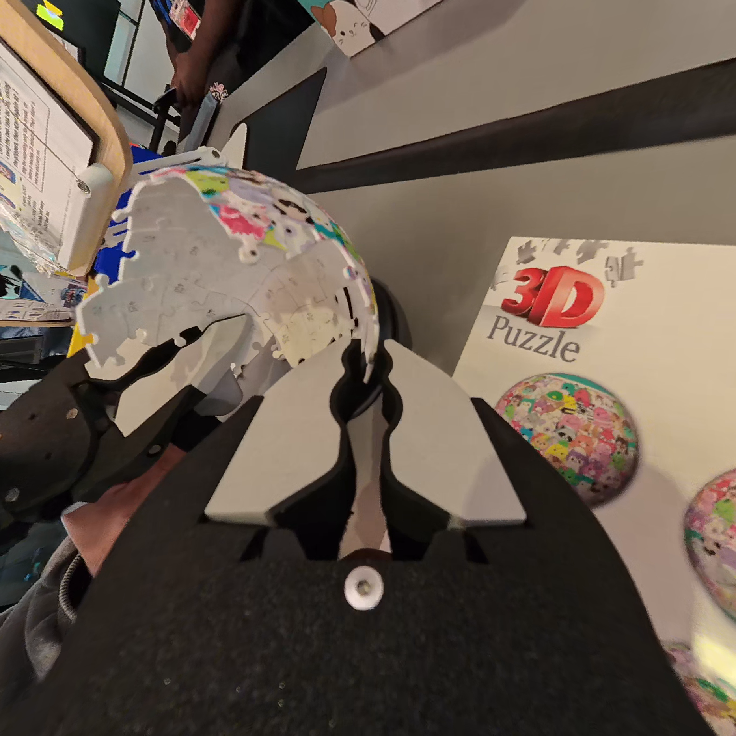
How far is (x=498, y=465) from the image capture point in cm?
7.4

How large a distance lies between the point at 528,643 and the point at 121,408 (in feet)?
0.663

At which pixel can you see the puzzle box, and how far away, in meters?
(604, 358), 0.105 meters

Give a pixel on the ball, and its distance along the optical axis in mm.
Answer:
(219, 276), 180 mm

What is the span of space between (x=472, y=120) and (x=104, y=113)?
27.9 cm

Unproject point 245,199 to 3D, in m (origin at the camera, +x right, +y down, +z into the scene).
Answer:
(-0.039, -0.053, 0.100)

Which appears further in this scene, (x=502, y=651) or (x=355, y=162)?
(x=355, y=162)

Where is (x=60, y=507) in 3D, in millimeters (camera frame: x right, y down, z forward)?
(-154, 70, 159)

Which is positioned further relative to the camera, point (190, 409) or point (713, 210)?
point (190, 409)

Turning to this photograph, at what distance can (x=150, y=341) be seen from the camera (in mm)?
173

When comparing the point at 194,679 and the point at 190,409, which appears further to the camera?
the point at 190,409

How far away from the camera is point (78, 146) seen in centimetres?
26.8

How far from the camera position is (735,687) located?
0.075 m

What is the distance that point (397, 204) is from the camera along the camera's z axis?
0.187 m

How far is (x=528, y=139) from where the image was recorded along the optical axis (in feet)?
0.451

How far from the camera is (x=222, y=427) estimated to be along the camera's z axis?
83 mm

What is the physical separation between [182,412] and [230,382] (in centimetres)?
3.9

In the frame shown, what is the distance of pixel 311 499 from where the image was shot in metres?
0.066

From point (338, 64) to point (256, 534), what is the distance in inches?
14.09
